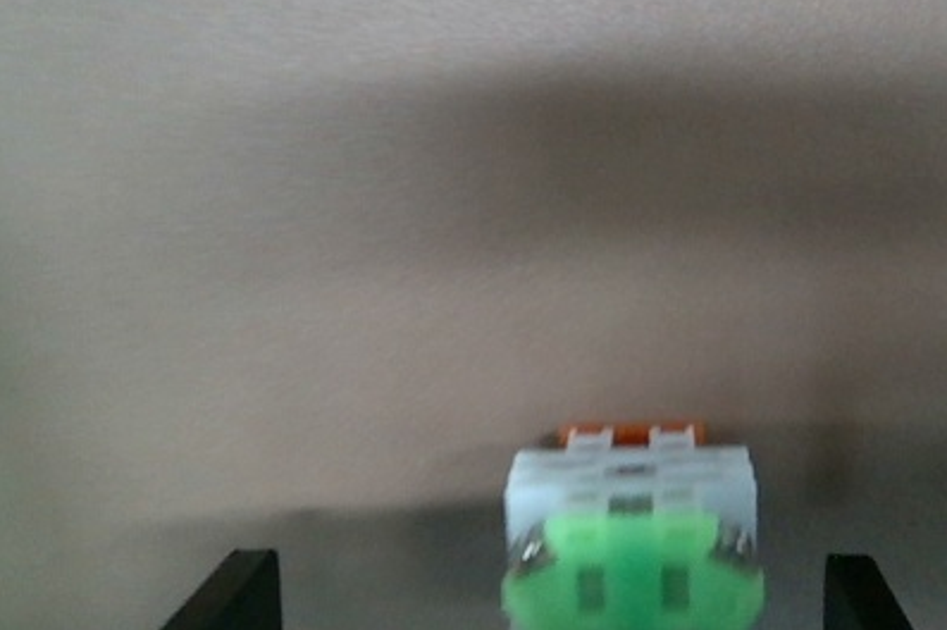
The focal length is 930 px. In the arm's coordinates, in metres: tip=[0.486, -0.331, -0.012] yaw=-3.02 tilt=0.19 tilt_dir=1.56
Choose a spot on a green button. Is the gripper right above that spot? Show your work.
Green button: pixel (635, 585)
Spot straight below the gripper: (555, 574)
Gap right in the image ≈ 0.015 m
Gap up in the image ≈ 0.020 m
Image right, in the arm's axes = (cos(yaw), sin(yaw)) = (cos(-3.02), sin(-3.02)) = (-0.993, -0.121)
Image up, in the arm's axes = (-sin(yaw), cos(yaw)) = (0.121, -0.993)
Move = gap right × image right + gap up × image up = 0.015 × (-0.993, -0.121) + 0.020 × (0.121, -0.993) = (-0.012, -0.022) m
Goal = tip + move = (0.486, -0.331) + (-0.012, -0.022) = (0.474, -0.353) m
Length of the move = √((-0.012)² + (-0.022)²) = 0.025 m
Lined up (within 0.02 m)? 0.025 ≥ 0.02, so no
